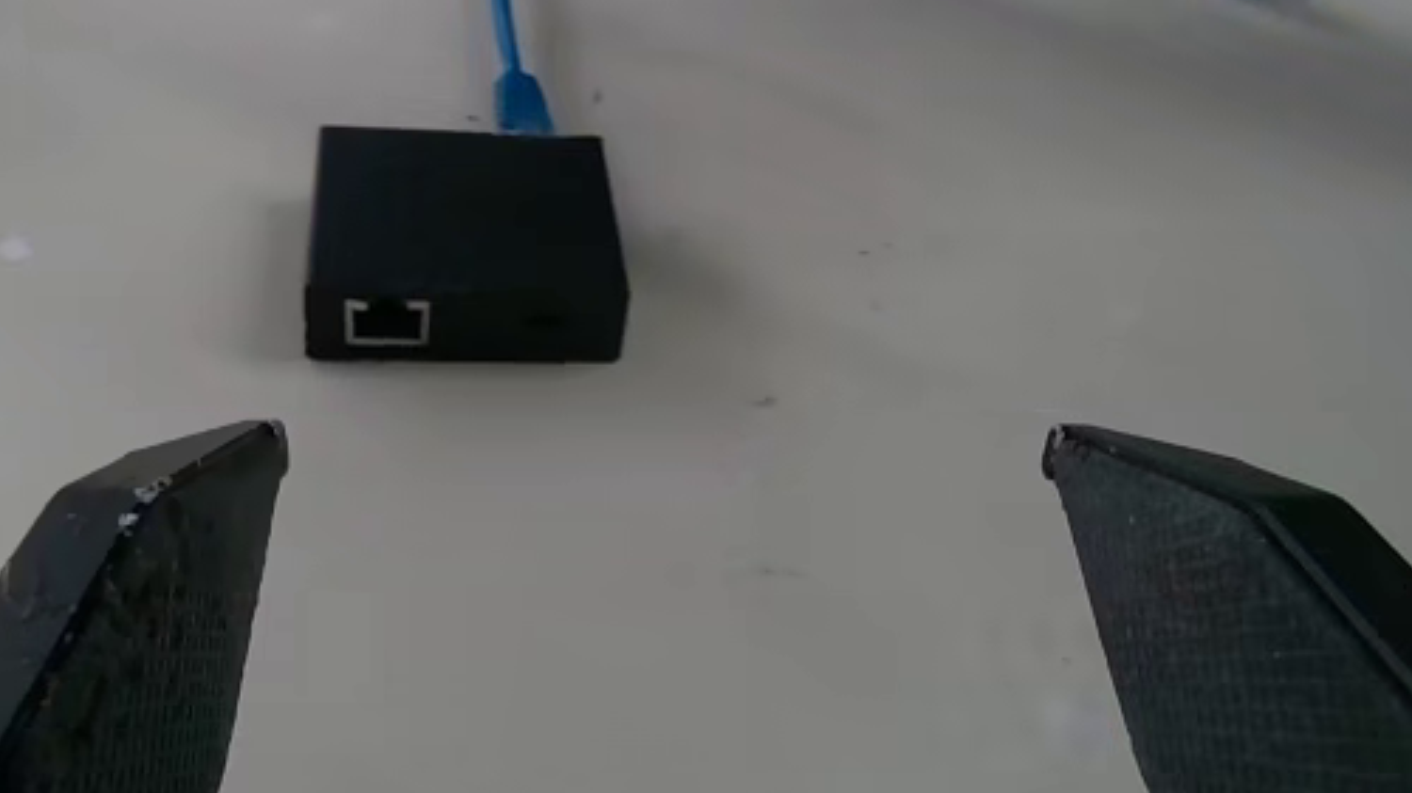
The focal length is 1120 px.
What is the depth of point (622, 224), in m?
0.209
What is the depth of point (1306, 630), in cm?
6.7
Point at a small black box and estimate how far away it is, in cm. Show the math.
Pixel: (467, 246)
Edge pixels: (312, 244), (619, 244)
Span in pixels = 619 - 312 = 307 px
True span ≈ 5.0 cm
Distance = focal length · true span / span in pixels = 1120 · 5.0 / 307 = 18.2 cm
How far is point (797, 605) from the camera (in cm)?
15.6
